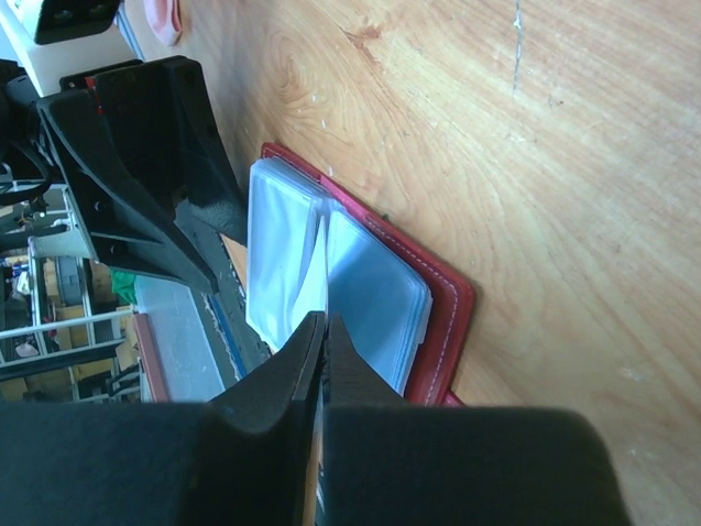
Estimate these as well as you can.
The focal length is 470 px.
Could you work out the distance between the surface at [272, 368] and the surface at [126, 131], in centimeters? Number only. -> 23.0
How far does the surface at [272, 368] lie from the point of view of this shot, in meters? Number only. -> 0.096
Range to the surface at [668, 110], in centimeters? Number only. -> 9.1
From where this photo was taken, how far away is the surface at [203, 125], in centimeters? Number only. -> 28.1
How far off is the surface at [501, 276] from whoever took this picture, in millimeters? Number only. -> 133
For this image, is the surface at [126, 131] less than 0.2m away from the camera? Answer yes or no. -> no
